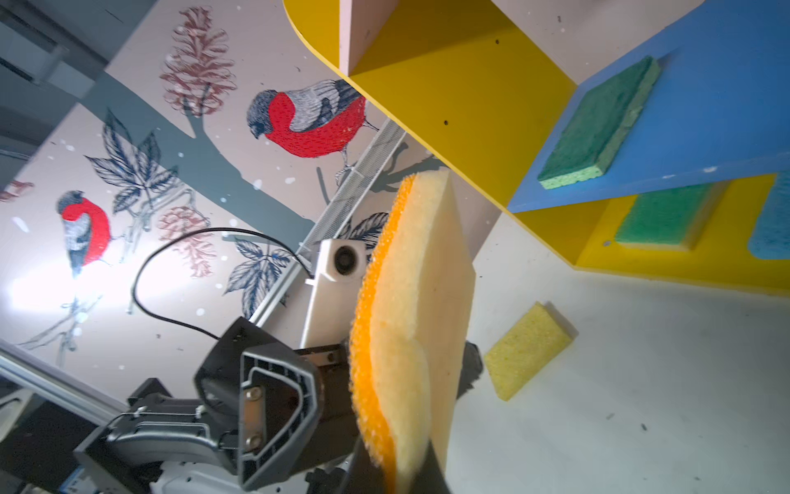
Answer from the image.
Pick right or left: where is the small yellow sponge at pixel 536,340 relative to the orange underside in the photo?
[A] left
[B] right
[B]

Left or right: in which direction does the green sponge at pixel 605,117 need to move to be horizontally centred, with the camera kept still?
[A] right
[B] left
[B]

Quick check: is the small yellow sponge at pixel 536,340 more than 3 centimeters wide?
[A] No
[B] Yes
[B]

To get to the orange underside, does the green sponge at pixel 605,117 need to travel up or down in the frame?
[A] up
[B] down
[B]

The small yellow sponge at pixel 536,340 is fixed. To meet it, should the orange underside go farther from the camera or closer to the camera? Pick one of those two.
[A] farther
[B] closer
[A]

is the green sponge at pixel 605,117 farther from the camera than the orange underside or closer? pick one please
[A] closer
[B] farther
[B]

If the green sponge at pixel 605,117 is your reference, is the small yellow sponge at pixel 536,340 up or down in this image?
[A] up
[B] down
[B]

